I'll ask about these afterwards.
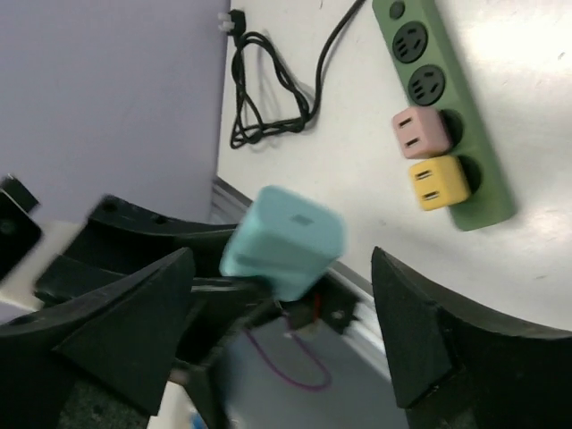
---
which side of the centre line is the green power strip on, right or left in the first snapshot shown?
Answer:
right
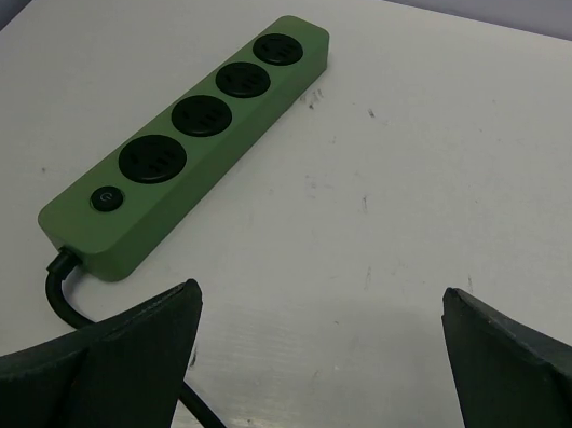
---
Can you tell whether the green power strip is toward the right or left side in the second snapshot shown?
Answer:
left
